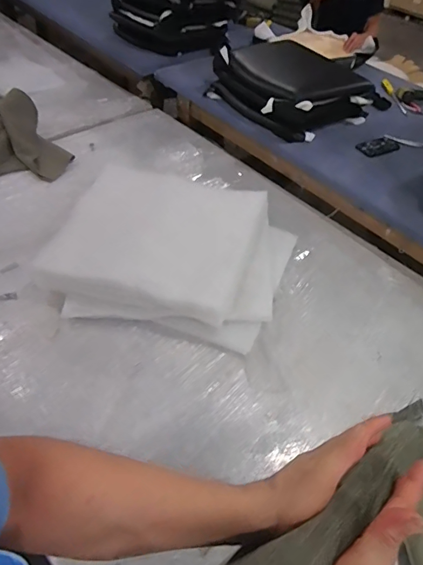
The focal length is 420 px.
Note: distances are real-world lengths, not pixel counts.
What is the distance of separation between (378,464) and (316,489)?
0.118 metres

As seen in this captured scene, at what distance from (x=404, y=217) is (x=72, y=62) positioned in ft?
5.781

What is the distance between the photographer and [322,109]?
4.951ft

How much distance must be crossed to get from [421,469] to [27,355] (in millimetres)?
874

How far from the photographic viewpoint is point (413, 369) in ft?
3.441

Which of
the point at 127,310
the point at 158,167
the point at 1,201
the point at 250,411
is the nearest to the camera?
the point at 250,411

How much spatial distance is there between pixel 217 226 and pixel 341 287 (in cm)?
41.1

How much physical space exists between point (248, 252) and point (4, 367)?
0.685 meters

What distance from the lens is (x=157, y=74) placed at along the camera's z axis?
6.077 ft

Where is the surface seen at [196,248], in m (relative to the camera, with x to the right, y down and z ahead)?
(-0.042, -0.094, 1.144)

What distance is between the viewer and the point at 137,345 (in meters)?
1.027

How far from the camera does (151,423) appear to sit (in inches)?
35.45

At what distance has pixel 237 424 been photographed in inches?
36.17

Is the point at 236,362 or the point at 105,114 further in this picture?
the point at 105,114

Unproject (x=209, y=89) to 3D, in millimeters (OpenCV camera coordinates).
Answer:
(-10, -778, 1682)

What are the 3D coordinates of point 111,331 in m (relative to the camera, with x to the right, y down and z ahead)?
(-0.248, 0.123, 1.039)

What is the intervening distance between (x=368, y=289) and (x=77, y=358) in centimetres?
84.1

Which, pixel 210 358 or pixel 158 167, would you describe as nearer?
pixel 210 358

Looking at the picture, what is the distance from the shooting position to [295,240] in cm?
130.8

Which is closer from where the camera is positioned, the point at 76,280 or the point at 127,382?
the point at 127,382

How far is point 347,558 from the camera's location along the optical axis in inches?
12.69

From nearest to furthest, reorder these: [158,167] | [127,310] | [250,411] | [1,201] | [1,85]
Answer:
[250,411]
[127,310]
[1,201]
[158,167]
[1,85]

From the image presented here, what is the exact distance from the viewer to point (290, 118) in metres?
1.474
